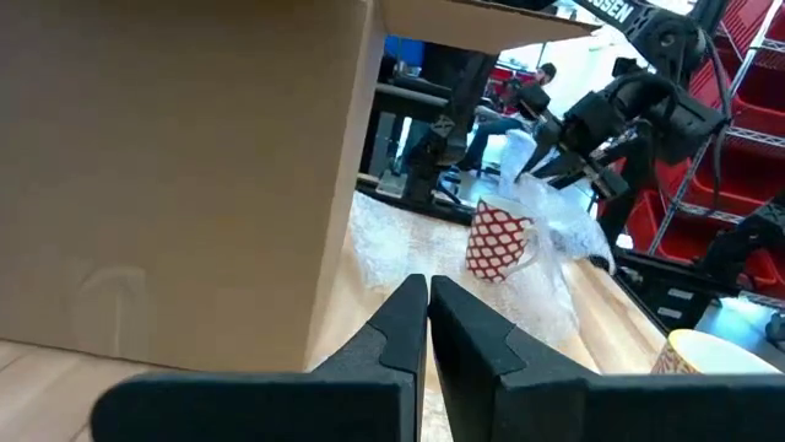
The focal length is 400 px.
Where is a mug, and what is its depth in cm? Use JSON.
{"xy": [503, 235], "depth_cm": 49.5}
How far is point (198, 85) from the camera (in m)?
0.205
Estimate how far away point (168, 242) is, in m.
0.235
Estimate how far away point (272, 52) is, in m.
0.201
